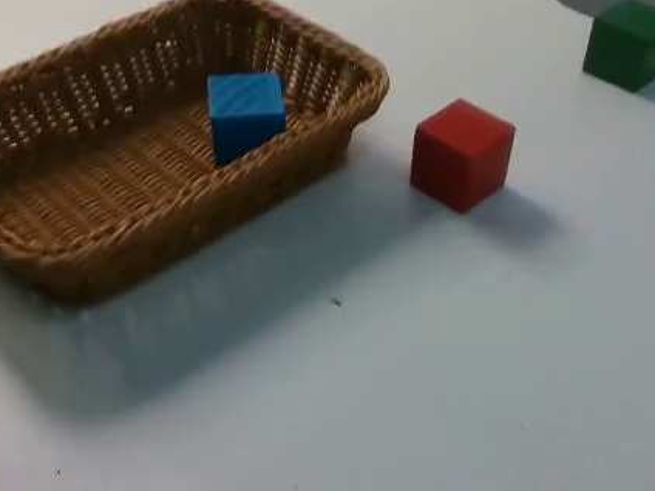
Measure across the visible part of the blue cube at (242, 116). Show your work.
True size: about 5.0 cm
Endpoints: (210, 121), (285, 111)
Apparent size = sqrt((285 - 210)^2 + (121 - 111)^2) = 76 px
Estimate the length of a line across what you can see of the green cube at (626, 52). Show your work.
True size: about 6.6 cm
Endpoints: (616, 84), (643, 4)
Apparent size = sqrt((643 - 616)^2 + (84 - 4)^2) = 84 px
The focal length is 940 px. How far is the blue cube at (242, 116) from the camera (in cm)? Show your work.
Depth = focal length * true size / apparent size = 940 * 5.0 / 76 = 61.8 cm
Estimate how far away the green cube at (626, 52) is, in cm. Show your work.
Depth = focal length * true size / apparent size = 940 * 6.6 / 84 = 73.9 cm
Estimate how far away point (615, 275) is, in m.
0.609
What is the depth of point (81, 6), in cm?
84.3
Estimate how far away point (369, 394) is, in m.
0.534
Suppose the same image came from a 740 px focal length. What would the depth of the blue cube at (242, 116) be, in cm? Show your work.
Depth = focal length * true size / apparent size = 740 * 5.0 / 76 = 48.7 cm
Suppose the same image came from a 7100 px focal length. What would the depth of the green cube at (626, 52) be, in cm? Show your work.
Depth = focal length * true size / apparent size = 7100 * 6.6 / 84 = 557.9 cm
